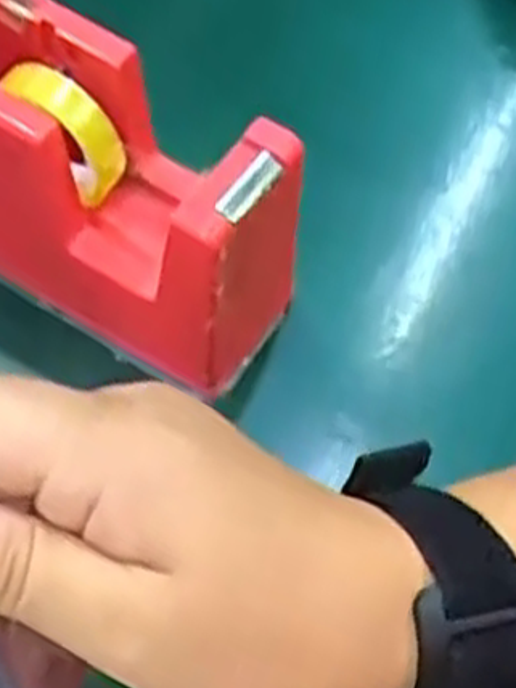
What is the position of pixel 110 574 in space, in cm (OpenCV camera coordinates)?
(-2.8, 4.4, 21.3)

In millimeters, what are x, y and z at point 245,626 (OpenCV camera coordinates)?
(-3, 54, 213)

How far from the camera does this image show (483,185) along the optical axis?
0.42 m

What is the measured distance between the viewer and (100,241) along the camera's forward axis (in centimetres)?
35.7

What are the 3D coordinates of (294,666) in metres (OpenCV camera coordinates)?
(0.007, 0.064, 0.219)

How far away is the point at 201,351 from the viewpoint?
0.35 meters

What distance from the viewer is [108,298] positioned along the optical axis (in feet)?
1.18

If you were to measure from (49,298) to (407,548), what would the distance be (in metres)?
0.18

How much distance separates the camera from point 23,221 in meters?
0.36

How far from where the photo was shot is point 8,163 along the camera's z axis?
13.48 inches

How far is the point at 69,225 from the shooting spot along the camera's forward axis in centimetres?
35.1

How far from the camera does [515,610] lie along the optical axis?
0.781 ft

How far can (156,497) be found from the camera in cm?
21.1

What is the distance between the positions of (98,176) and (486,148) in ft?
0.55
